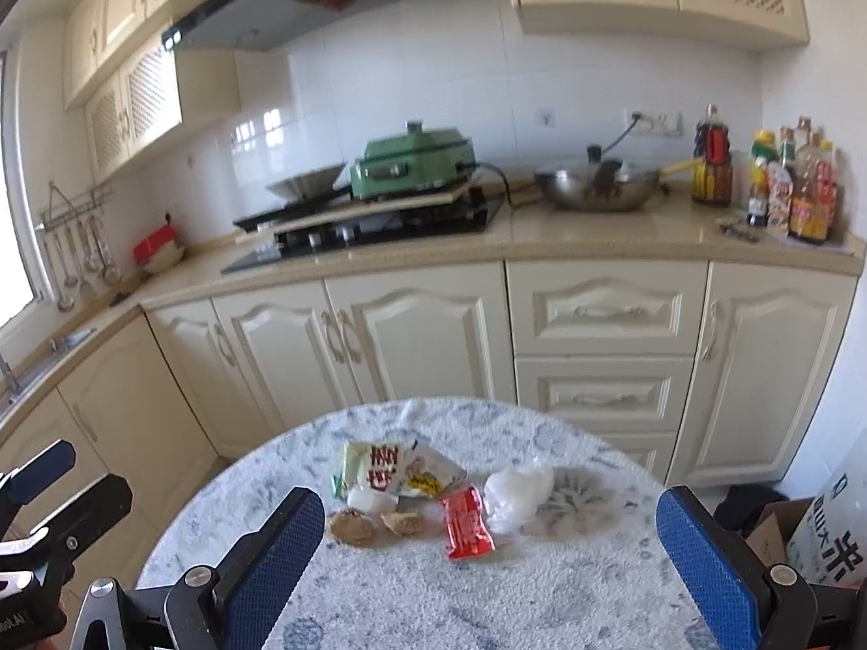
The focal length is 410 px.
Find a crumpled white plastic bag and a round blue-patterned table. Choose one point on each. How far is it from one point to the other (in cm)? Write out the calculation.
Crumpled white plastic bag: at (519, 495), depth ≈ 30.0 cm
Round blue-patterned table: at (469, 649), depth ≈ 23.3 cm
Gap across the image ≈ 10.4 cm
Depth gap = 30.0 − 23.3 = 6.7 cm
Straight-line distance = √(gap across the image² + depth gap²) = √(10.4² + 6.7²) = 12.4 cm
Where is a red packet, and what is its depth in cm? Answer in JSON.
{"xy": [467, 525], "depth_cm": 31.8}
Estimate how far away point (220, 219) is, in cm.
131.0
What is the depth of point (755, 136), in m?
0.668
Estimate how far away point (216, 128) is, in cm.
109.0
